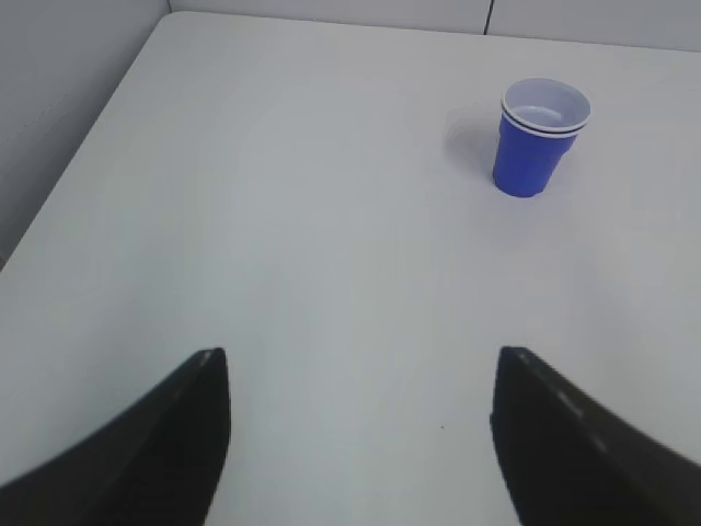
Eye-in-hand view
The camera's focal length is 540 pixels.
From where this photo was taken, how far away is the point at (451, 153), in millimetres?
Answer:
537 millimetres.
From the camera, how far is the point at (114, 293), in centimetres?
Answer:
41.6 centimetres.
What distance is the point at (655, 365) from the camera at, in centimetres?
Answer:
39.4 centimetres.
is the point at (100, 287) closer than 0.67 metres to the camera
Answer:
Yes.
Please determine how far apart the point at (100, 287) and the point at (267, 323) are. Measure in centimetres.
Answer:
13.5 centimetres.
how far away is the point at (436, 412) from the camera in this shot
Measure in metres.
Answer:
0.365 metres.
